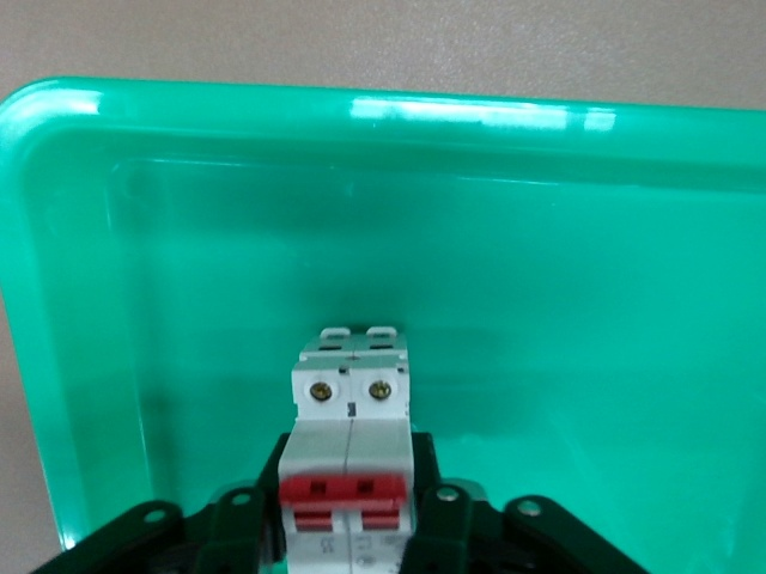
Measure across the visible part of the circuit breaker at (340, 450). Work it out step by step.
Physical size ~ 3.7 cm
Edge pixels: (284, 450), (413, 450)
Size in the image = 413 - 284 = 129 px
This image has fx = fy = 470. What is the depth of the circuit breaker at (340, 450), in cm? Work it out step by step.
Distance = focal length * physical size / size in the image = 470 * 3.7 / 129 = 13.5 cm
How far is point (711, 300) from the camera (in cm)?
16.9
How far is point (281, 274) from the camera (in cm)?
17.5
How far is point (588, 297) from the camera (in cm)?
17.2
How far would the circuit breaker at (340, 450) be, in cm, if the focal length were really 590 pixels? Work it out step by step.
Distance = focal length * physical size / size in the image = 590 * 3.7 / 129 = 16.9 cm
